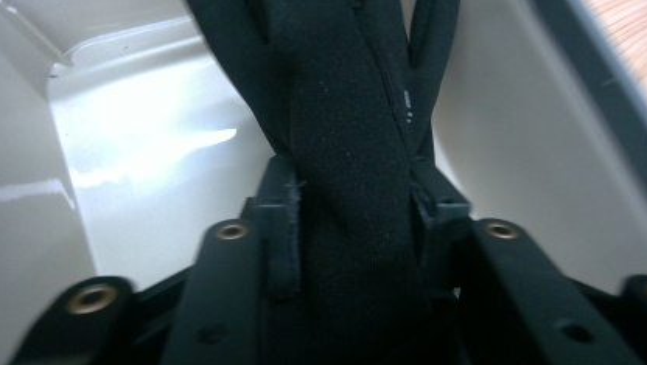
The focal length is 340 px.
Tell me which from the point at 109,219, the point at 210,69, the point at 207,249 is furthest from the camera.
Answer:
the point at 210,69

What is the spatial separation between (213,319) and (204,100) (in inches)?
5.86

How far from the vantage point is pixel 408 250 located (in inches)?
3.29

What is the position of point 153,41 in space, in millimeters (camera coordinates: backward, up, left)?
(-183, 77, 93)

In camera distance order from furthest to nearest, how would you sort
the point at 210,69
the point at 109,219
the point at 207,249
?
the point at 210,69, the point at 109,219, the point at 207,249

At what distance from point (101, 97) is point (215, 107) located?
5.7 centimetres

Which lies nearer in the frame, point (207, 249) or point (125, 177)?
point (207, 249)

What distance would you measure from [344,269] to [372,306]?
1.1 cm

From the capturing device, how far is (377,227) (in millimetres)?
84

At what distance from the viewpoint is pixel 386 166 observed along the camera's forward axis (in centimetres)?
8.7

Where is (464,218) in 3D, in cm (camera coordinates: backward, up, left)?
(-8.1, -0.9, -3.4)

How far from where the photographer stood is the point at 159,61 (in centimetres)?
18.1

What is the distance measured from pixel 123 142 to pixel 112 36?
2.43 inches

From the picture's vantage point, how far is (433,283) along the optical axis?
8.5 centimetres

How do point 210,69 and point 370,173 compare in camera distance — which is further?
point 210,69

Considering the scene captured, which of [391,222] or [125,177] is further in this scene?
[125,177]

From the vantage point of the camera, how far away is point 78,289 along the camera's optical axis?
0.061 m

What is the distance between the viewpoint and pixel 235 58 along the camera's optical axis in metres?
0.096

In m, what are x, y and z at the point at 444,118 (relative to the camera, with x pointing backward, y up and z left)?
(-0.203, 0.038, -0.073)

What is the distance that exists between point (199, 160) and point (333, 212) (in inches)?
4.21

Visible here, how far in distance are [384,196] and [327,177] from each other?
15mm

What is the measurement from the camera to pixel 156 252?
0.514 feet

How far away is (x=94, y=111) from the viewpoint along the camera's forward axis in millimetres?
169
